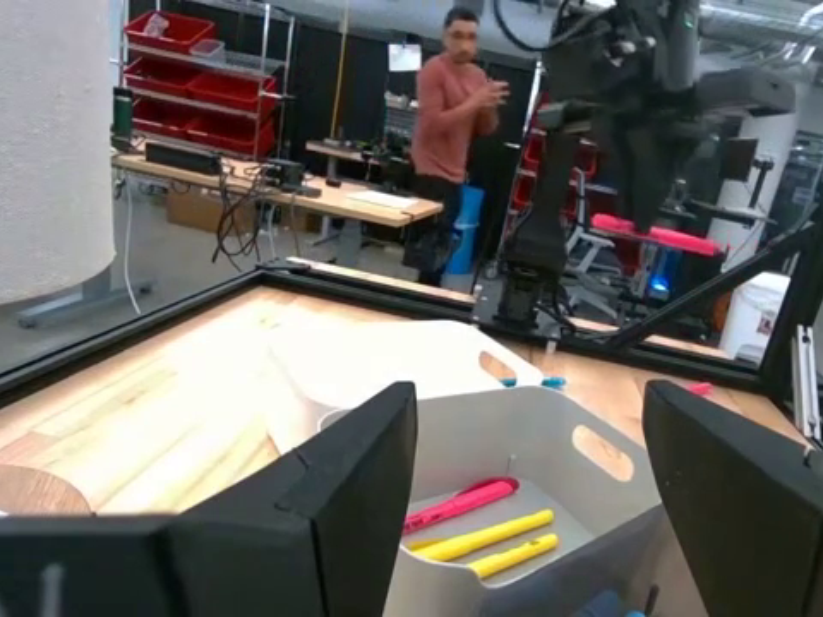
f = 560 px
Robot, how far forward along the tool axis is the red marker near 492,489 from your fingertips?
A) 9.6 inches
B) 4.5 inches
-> A
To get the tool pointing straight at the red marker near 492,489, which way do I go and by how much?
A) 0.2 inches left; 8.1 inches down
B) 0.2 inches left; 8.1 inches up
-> A
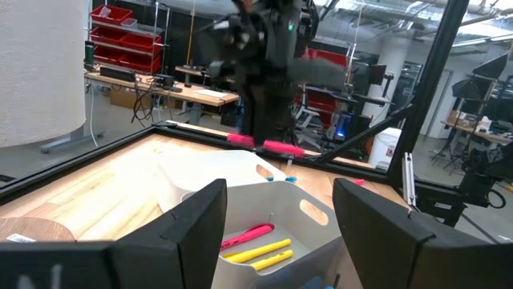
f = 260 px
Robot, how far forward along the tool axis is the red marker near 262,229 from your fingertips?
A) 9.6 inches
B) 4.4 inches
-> A
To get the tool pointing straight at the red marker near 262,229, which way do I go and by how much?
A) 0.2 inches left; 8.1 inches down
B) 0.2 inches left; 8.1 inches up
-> A
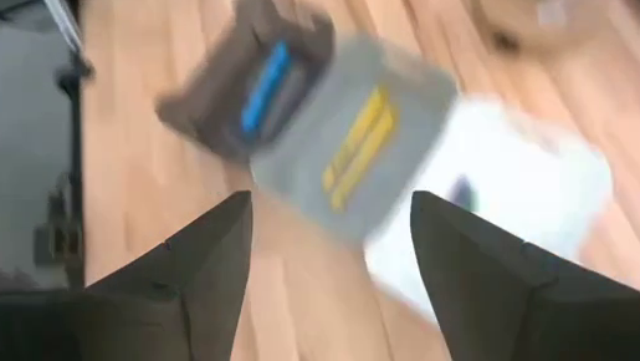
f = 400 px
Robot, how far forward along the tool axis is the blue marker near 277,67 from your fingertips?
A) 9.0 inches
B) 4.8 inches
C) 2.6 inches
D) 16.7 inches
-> D
